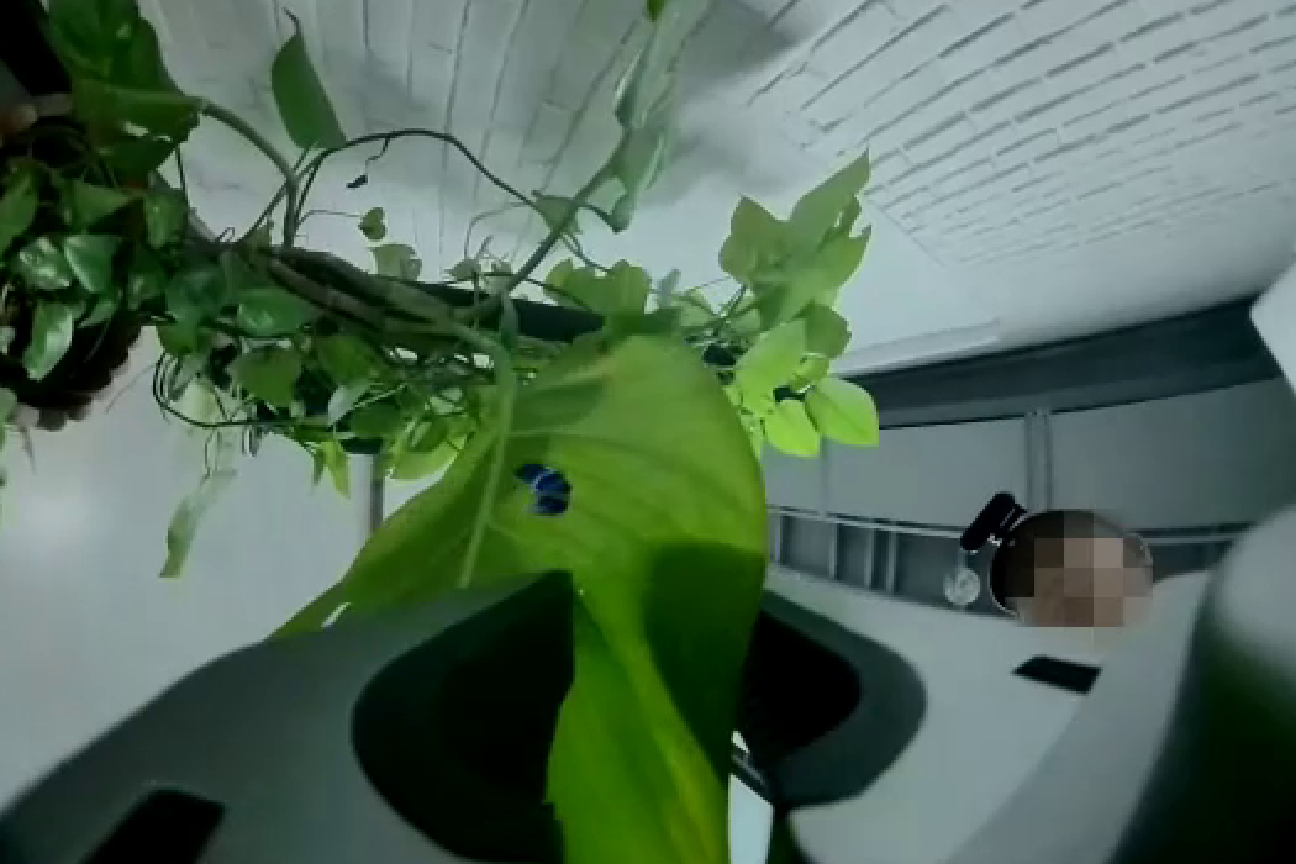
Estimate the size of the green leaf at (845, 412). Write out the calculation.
Physical size ≈ 12.8 cm
Endpoints: (805, 412), (875, 412)
Size in pixels = 875 - 805 = 70 px
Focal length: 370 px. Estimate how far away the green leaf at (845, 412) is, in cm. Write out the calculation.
Depth = focal length × physical size / size in pixels = 370 × 12.8 / 70 = 67.7 cm
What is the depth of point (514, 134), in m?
0.54
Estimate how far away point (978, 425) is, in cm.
154.1
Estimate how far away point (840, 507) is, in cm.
218.4
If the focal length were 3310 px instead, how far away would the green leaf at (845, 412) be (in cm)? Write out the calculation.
Depth = focal length × physical size / size in pixels = 3310 × 12.8 / 70 = 605.3 cm
